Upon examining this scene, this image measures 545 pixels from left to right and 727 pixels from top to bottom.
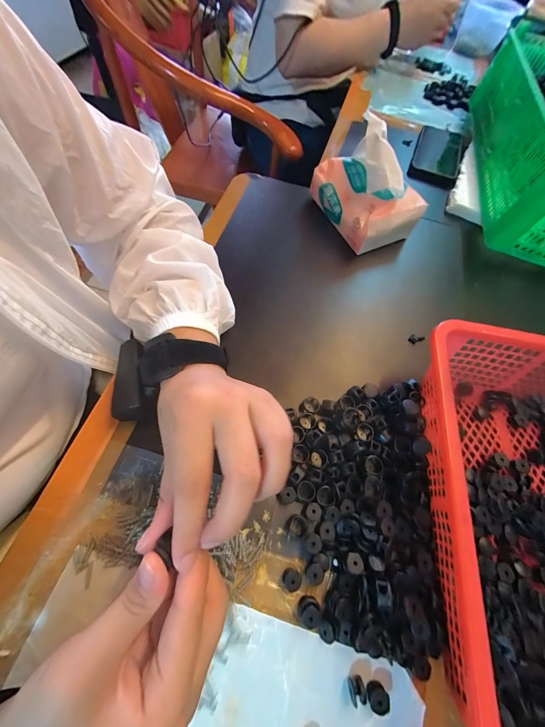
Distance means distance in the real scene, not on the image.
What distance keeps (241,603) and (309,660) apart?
0.194 feet

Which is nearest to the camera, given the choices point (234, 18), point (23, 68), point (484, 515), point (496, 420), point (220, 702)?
point (23, 68)

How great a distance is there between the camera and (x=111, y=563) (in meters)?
0.20

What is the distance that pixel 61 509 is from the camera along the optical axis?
0.694 ft

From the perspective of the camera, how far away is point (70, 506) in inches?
8.38

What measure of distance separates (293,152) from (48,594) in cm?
85.8

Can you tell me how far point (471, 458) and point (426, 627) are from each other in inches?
5.81

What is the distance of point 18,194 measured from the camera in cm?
15.5

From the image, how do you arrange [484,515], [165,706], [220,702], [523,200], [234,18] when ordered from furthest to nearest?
[234,18] > [523,200] > [484,515] > [220,702] > [165,706]

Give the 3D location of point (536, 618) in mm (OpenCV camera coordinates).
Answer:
(200, 193, 197)

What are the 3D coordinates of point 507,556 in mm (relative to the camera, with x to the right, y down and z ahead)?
(194, 160, 215)

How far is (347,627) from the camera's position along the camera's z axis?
0.620 ft

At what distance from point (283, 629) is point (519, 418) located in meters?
0.29

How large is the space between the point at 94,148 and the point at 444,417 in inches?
13.40

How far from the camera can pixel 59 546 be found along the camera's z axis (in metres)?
0.20

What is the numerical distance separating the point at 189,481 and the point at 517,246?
0.50m

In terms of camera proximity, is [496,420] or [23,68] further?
[496,420]

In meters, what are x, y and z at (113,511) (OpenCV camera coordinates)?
(-0.130, 0.122, 0.214)

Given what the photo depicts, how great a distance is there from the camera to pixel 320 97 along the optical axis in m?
0.68

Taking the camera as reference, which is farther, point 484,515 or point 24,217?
point 484,515

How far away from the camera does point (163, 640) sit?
0.13 m

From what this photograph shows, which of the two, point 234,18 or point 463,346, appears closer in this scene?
point 463,346

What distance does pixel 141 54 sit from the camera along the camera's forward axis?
52.8cm
